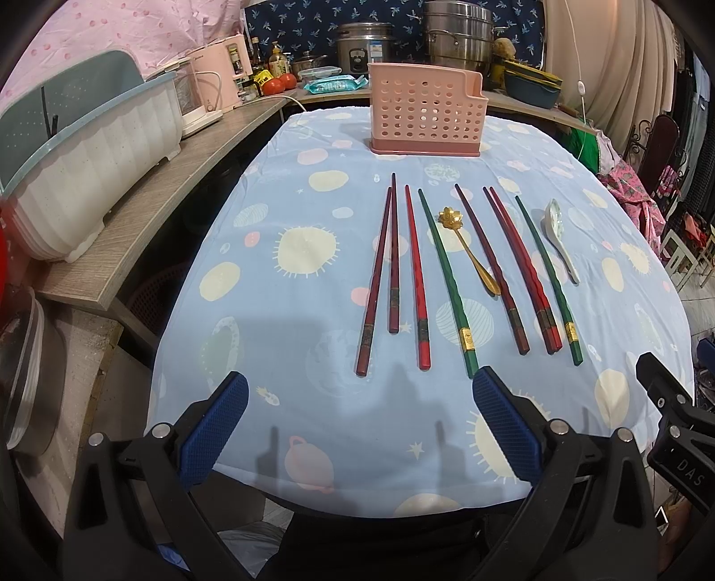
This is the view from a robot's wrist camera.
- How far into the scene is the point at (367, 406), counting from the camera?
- 0.174 m
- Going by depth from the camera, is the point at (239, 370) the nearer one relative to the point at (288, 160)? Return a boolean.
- True
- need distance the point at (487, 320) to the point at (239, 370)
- 0.203 m
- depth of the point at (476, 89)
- 0.342 m
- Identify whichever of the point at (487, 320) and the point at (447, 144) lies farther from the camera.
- The point at (447, 144)
